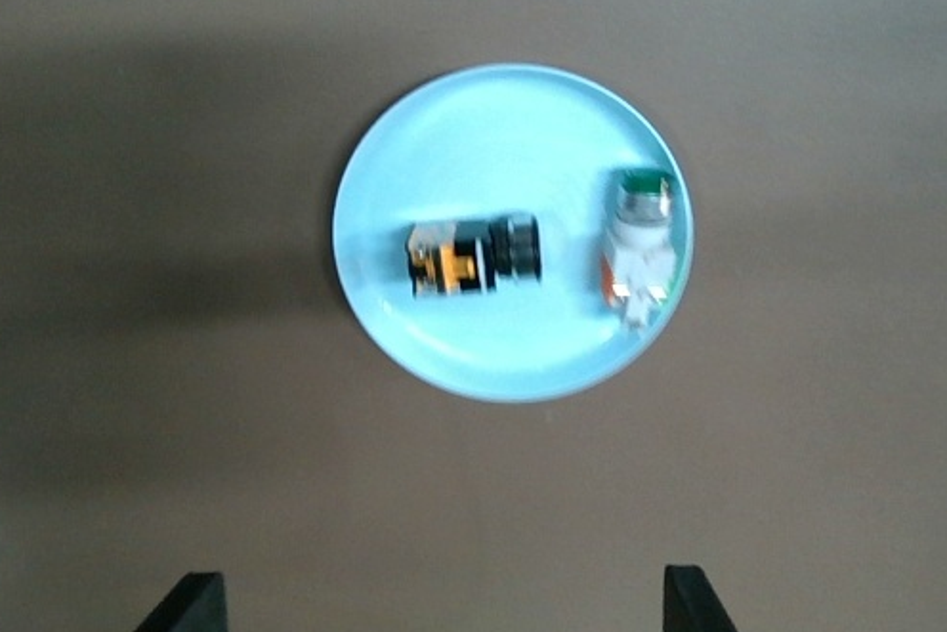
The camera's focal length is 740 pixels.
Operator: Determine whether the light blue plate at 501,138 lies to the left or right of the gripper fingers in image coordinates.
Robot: right
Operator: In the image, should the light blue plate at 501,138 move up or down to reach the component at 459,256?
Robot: down
